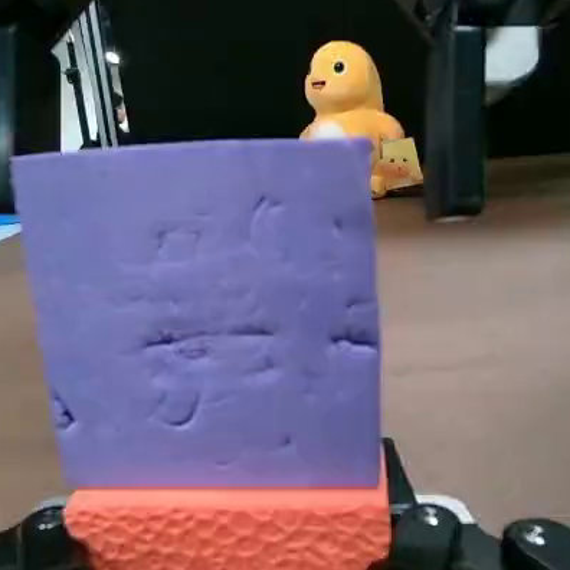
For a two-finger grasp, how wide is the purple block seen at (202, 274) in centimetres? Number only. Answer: 5.8
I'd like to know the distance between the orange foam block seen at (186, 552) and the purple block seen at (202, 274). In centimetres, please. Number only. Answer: 5.0
